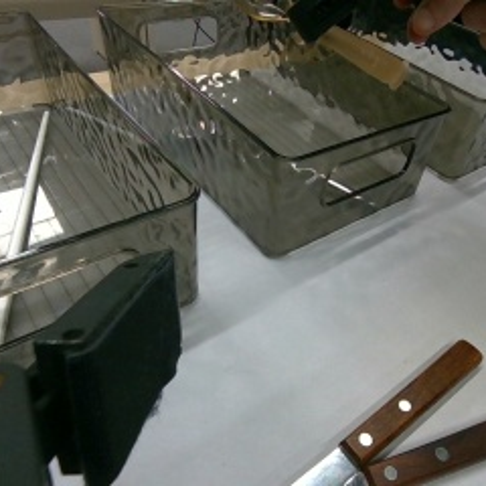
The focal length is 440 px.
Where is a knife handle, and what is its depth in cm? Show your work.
Position in the image: (422, 393)
Edges: (401, 389), (422, 413)
Size in the image = √((422 − 401)² + (413 − 389)²) = 32 px
Actual size ≈ 1.5 cm
Depth = focal length × actual size ÷ size in the image = 440 × 1.5 ÷ 32 = 20.6 cm
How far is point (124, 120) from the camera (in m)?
0.24
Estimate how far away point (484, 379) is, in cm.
24.0
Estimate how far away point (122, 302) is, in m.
0.07
